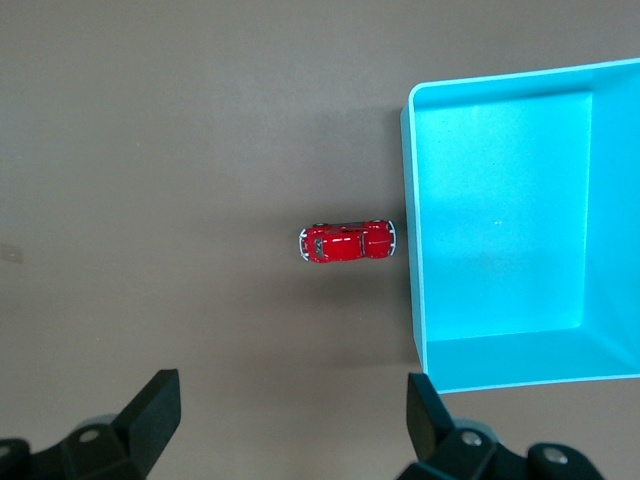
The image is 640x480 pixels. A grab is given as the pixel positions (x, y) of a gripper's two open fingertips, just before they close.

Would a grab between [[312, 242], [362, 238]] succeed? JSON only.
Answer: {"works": false, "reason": "too_narrow"}

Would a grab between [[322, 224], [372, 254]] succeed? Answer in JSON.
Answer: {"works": false, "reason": "too_narrow"}

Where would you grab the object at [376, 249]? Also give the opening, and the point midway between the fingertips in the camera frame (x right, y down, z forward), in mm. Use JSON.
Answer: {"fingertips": [[344, 216], [349, 262]], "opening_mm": 57, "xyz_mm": [30, -2, 470]}

